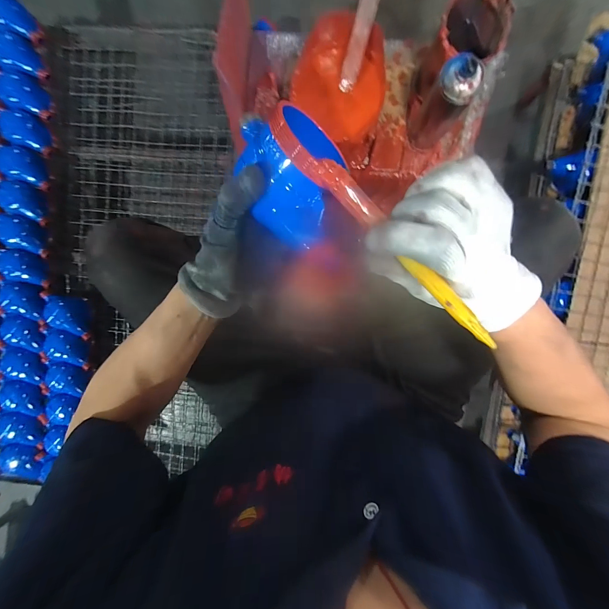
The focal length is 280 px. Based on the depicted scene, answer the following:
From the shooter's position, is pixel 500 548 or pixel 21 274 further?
pixel 21 274

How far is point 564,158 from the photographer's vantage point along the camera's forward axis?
59.1 centimetres

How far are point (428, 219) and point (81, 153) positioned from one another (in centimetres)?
92.3

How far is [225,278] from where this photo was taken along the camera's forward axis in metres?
0.270

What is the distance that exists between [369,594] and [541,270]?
421 mm

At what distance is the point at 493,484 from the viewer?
23.3cm

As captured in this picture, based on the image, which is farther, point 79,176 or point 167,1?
point 167,1

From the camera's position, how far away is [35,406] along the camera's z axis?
0.762 m

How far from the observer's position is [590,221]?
1.782 ft

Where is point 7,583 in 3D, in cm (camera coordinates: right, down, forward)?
(-22.0, 20.7, 20.4)

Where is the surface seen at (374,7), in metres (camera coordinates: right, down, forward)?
(0.100, -0.424, 0.404)

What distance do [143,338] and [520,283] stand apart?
0.359 m

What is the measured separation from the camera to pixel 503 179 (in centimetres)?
76.7

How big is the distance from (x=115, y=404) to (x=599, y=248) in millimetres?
841

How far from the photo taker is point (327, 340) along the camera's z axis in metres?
0.407

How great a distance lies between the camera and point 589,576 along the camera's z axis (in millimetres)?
168

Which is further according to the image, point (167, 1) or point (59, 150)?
point (167, 1)

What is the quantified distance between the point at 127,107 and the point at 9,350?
0.681 metres

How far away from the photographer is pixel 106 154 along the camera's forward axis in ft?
2.380

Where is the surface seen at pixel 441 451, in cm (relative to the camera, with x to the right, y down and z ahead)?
(13.3, 14.2, 26.7)

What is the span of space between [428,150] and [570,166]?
315 mm

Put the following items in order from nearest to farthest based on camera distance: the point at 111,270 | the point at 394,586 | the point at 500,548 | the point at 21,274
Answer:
the point at 394,586 < the point at 500,548 < the point at 111,270 < the point at 21,274

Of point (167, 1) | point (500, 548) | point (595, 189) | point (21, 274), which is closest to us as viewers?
point (500, 548)
